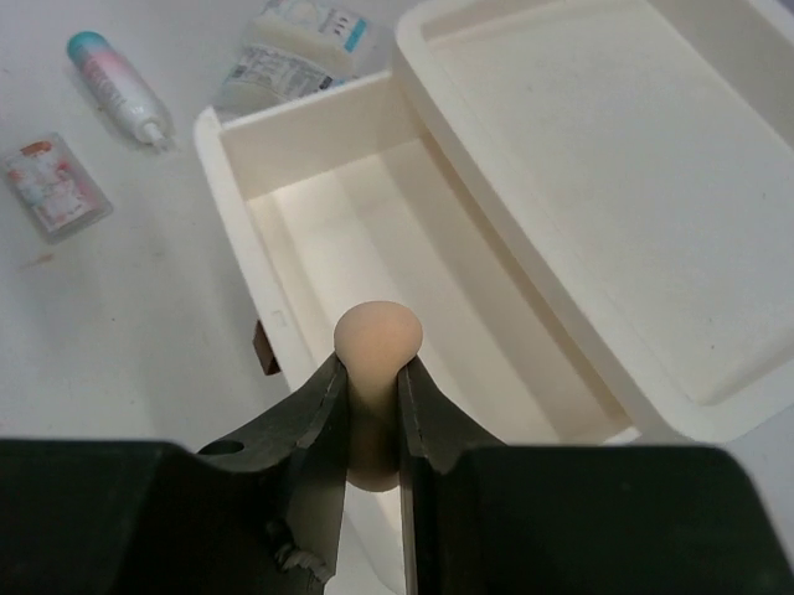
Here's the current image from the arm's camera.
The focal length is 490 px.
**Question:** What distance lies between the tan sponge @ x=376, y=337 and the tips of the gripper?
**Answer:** 2.5 cm

